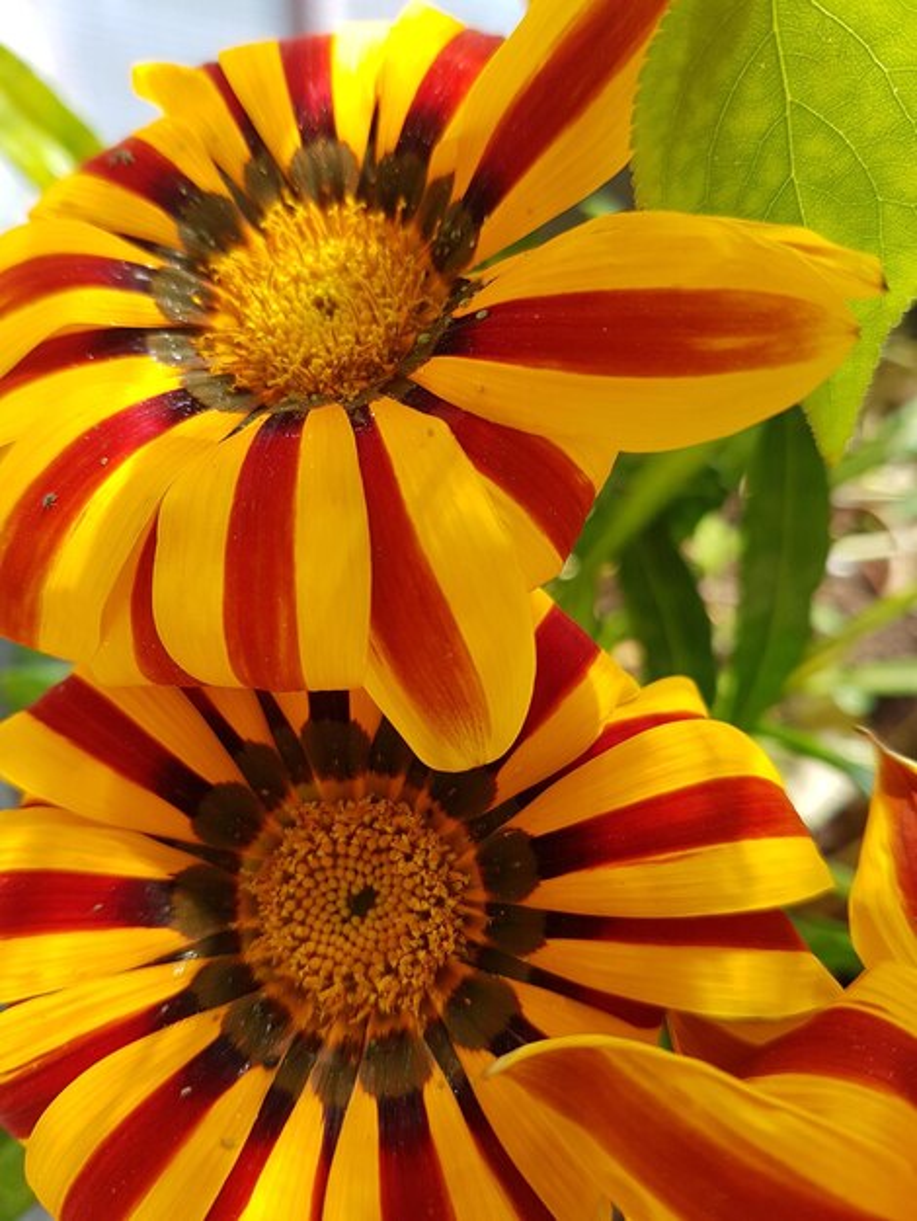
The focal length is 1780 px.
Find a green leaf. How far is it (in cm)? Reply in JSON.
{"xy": [777, 564], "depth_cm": 21.6}
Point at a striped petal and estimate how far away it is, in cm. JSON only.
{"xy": [648, 330], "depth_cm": 12.8}
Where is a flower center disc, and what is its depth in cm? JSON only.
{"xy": [318, 303], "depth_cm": 16.9}
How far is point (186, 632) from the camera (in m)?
0.13
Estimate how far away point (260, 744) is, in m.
0.17
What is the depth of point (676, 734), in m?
0.15
